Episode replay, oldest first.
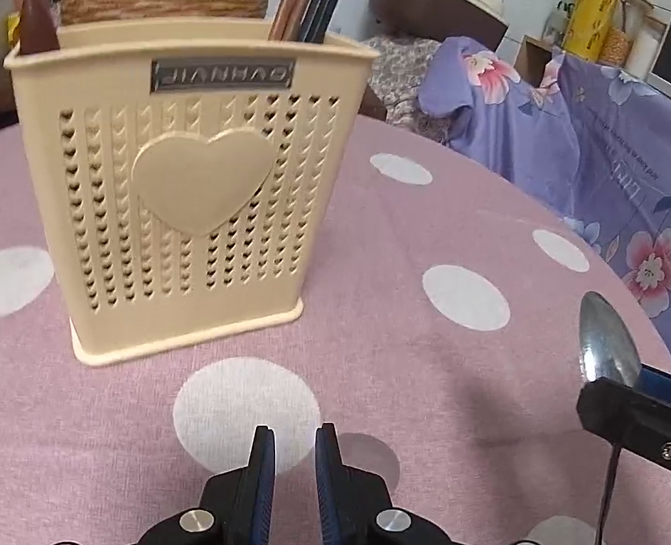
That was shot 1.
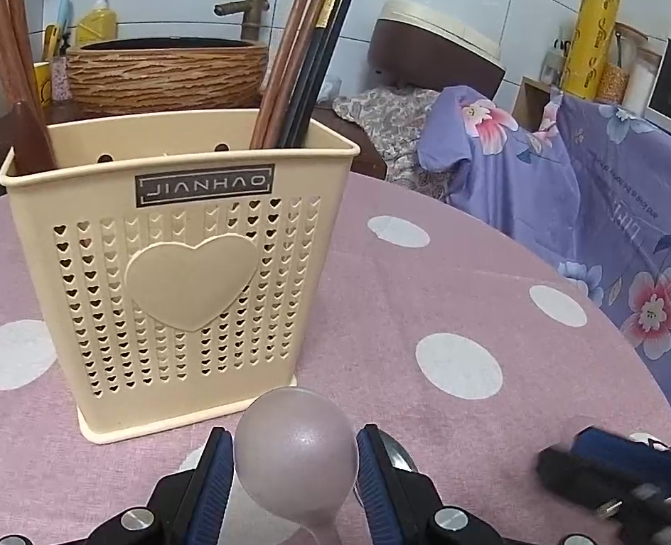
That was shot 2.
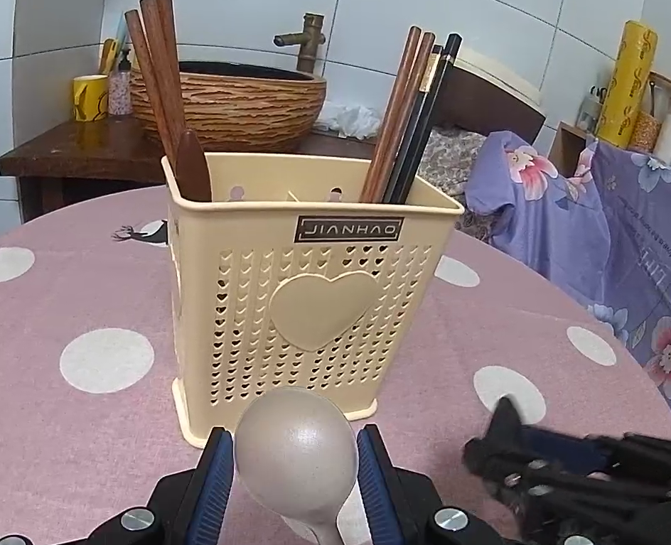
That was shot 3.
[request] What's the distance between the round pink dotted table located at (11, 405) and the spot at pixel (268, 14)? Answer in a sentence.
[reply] The 3D distance between the round pink dotted table located at (11, 405) and the spot at pixel (268, 14) comes to 1.022 m.
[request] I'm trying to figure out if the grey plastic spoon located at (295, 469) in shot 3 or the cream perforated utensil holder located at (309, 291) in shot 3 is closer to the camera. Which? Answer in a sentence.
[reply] Between the grey plastic spoon located at (295, 469) in shot 3 and the cream perforated utensil holder located at (309, 291) in shot 3, the lens is nearest to the grey plastic spoon.
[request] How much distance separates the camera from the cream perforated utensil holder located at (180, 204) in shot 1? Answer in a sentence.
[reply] The distance between the lens and the cream perforated utensil holder located at (180, 204) in shot 1 is 0.164 m.
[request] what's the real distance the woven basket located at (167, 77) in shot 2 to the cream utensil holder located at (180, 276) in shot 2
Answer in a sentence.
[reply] The actual distance between the woven basket located at (167, 77) in shot 2 and the cream utensil holder located at (180, 276) in shot 2 is close to 0.550 m.
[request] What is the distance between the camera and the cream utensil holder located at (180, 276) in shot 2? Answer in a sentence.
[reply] Relative to the camera, the cream utensil holder located at (180, 276) in shot 2 sits at a depth of 0.167 m.
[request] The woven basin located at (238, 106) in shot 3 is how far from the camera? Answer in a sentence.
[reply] From where the picture was taken, the woven basin located at (238, 106) in shot 3 is about 0.655 m away.
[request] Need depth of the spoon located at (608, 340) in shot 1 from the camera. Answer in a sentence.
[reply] In camera coordinates, the spoon located at (608, 340) in shot 1 has a depth of 0.132 m.
